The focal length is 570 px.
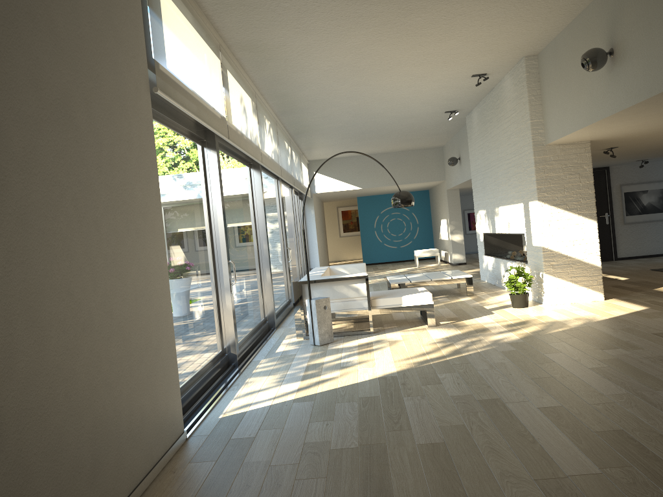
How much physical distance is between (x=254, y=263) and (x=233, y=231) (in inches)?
42.9

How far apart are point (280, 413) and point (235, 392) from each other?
75 cm

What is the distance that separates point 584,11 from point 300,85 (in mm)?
3370

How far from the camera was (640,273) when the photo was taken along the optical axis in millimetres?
9348

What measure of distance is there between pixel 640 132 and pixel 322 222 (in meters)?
11.7

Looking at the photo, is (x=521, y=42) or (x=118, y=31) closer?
(x=118, y=31)

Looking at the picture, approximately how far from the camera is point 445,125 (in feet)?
37.6

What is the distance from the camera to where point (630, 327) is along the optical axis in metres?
5.31

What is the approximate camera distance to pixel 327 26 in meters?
5.32

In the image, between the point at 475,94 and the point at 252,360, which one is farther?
the point at 475,94

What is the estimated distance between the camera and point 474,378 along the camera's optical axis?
13.5 feet

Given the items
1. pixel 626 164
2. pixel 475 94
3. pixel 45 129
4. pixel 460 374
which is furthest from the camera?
pixel 626 164

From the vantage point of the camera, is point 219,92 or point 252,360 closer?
point 219,92

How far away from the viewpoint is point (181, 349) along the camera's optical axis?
13.7ft

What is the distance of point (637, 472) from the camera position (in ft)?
8.00

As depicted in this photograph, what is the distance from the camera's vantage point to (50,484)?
1976 mm

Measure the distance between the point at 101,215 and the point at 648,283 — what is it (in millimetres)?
7861

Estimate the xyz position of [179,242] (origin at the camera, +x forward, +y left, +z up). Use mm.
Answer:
(4365, 1159, -14)

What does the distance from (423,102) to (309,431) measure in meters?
6.79

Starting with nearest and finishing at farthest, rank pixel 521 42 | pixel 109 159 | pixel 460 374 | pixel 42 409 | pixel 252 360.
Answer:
pixel 42 409 < pixel 109 159 < pixel 460 374 < pixel 252 360 < pixel 521 42

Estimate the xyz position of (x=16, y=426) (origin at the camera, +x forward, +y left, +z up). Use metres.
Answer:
(1.82, 1.00, -0.59)

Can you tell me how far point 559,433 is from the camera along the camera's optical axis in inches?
116

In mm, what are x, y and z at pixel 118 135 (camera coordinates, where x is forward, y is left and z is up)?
(2852, 1056, 524)
